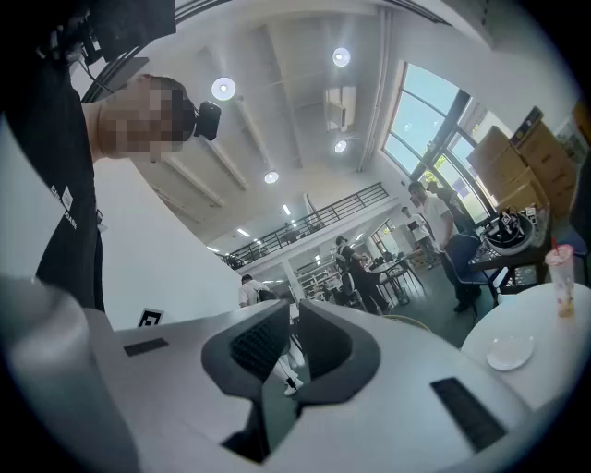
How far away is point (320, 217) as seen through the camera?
19.219 ft

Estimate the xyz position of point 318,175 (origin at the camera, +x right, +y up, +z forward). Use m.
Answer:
(1.059, 2.803, 6.316)

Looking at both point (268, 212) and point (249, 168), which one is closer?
point (249, 168)

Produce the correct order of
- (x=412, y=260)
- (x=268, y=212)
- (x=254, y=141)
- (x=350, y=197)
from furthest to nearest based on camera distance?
(x=268, y=212) > (x=350, y=197) > (x=254, y=141) > (x=412, y=260)

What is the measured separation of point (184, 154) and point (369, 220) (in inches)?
295.29

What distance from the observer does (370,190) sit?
216.79 inches

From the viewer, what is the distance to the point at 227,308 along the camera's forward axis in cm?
243.0

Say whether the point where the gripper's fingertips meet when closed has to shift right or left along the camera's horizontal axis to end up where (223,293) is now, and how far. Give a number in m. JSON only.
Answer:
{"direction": "left", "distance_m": 1.452}

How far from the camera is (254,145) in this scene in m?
4.749

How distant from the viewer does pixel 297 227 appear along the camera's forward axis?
6.183 meters

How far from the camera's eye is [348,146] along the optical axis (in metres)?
5.256

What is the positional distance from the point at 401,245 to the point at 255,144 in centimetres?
728.2

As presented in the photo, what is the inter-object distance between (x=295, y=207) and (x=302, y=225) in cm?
147.4

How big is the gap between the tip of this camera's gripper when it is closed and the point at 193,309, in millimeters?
2381

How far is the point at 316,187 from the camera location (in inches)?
245.73

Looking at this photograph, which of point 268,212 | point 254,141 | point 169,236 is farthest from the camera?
point 268,212

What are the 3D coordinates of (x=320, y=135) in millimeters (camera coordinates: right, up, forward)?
(1008, 3976, 4902)

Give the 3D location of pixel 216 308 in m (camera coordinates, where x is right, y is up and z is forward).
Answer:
(-1.423, -1.335, 2.131)

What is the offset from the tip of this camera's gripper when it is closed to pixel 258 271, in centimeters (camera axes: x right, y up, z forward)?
(-154.5, -148.4, 539.9)

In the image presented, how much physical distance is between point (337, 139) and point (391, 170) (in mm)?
2469

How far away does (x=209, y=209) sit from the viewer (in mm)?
6376

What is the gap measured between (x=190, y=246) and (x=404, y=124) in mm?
6603

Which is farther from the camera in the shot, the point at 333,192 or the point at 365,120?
the point at 333,192

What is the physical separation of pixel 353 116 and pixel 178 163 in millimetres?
6299

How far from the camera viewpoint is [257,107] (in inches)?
136.33

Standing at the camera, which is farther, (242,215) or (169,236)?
(242,215)

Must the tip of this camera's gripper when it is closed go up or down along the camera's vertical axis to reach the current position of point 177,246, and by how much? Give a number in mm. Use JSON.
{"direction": "down", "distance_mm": 143}
